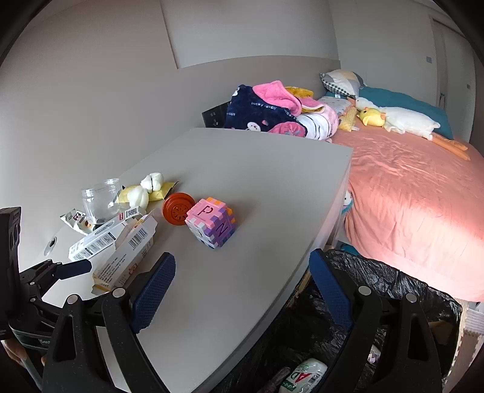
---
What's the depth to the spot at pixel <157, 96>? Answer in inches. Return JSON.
{"result_in": 17.2}

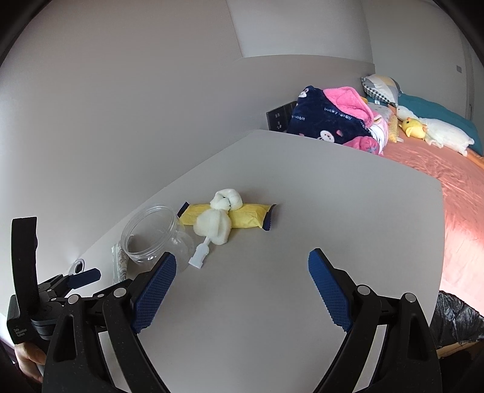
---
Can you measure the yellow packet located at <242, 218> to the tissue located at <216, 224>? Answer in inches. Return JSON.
{"result_in": 1.4}

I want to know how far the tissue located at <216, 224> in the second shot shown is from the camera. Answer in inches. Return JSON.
{"result_in": 8.7}

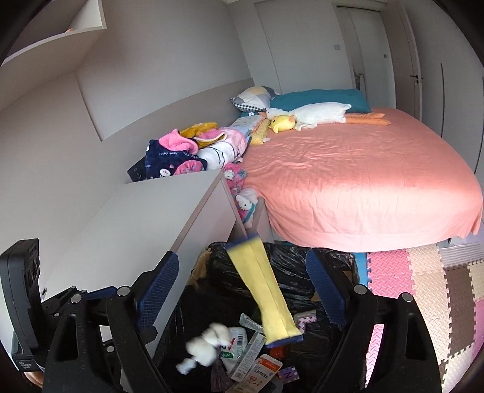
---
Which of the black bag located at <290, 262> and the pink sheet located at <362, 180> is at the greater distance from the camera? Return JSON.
{"result": "pink sheet"}

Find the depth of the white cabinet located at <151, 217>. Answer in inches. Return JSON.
{"result_in": 16.2}

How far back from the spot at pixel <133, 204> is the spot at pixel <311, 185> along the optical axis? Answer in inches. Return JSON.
{"result_in": 12.4}

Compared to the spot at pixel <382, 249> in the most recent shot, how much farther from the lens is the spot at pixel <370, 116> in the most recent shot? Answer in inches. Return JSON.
{"result_in": 12.9}

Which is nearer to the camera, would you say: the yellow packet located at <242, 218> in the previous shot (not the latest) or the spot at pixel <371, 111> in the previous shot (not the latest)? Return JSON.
{"result": "yellow packet located at <242, 218> in the previous shot (not the latest)"}

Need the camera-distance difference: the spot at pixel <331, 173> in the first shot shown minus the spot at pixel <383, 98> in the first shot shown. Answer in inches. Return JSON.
{"result_in": -31.8}

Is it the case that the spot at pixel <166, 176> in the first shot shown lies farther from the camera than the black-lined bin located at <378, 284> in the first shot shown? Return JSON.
{"result": true}

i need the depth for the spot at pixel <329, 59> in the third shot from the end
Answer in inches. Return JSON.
{"result_in": 55.4}

